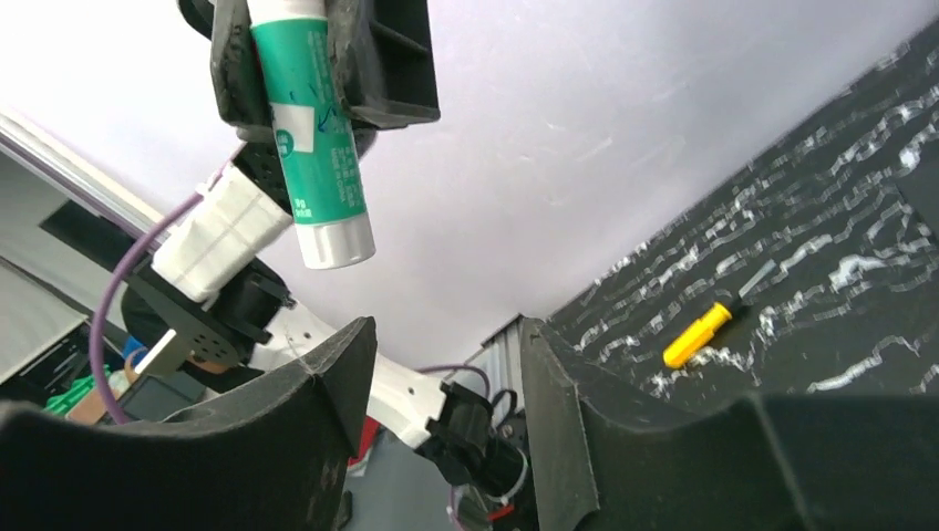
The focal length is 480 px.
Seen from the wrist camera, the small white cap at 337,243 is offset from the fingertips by 1 in to the left.
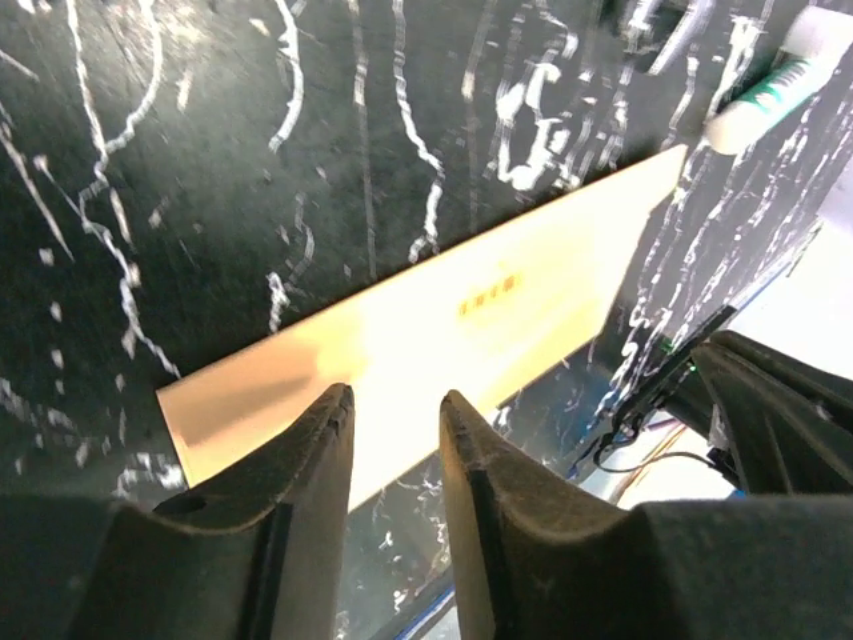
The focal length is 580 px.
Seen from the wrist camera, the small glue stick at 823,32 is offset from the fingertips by 7 in to the right.
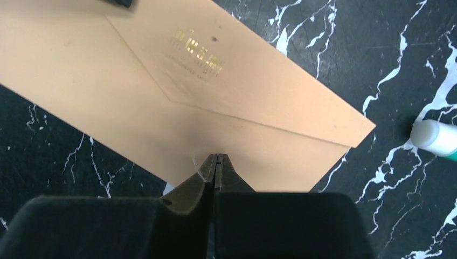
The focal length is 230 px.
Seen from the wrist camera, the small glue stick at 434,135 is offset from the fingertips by 5 in to the right.
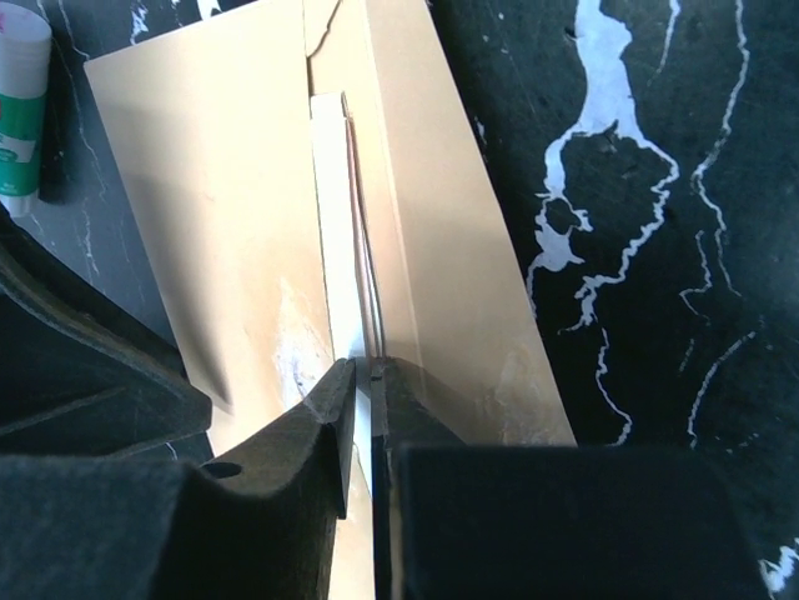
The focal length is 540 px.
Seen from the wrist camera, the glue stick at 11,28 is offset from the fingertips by 4 in to the left.
